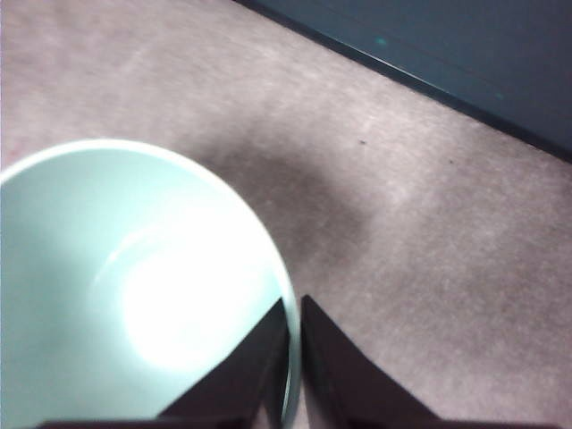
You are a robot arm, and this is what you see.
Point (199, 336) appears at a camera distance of 0.156 m.
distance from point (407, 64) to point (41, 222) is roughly 0.143 m
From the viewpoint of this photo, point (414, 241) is 0.152 m away.
